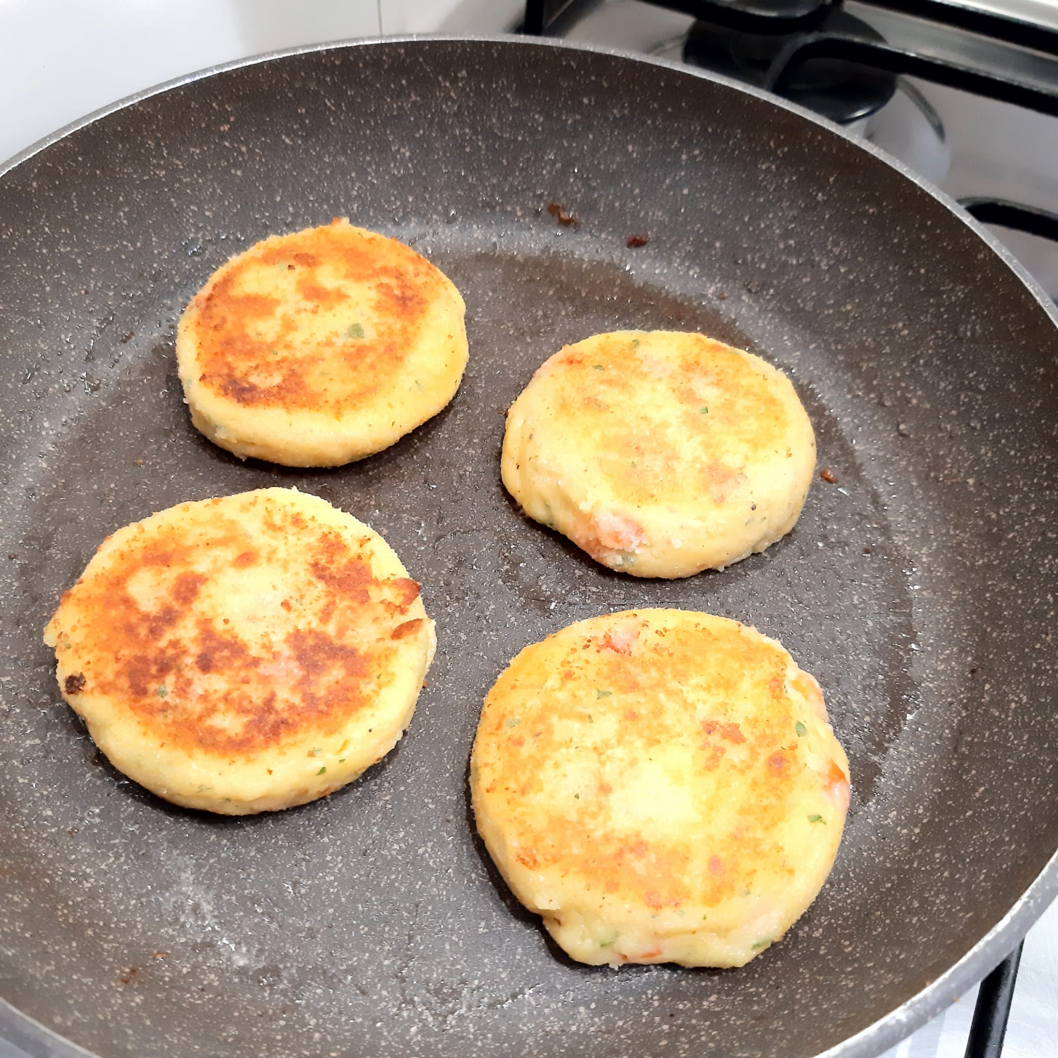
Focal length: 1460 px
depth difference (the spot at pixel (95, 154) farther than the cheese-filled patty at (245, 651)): 2.2 in
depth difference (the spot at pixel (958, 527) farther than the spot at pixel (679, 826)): 2.6 in
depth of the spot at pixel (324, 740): 12.7 in
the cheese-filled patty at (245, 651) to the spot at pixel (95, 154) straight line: 5.8 in
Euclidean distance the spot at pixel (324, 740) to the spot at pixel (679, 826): 3.1 in
